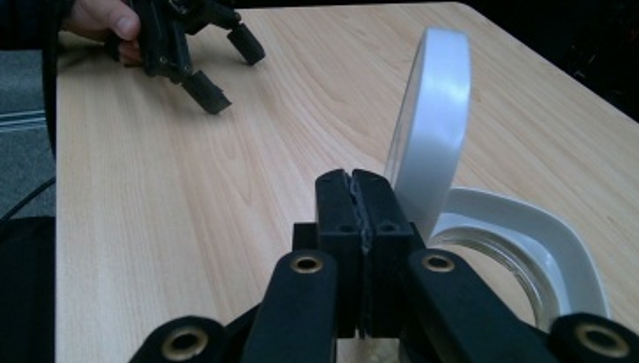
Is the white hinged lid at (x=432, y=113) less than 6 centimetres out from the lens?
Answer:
no
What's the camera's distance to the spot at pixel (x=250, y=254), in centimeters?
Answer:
25.7
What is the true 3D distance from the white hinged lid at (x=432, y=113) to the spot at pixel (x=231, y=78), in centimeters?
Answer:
33.4
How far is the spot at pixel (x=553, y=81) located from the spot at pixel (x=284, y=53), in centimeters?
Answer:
35.1
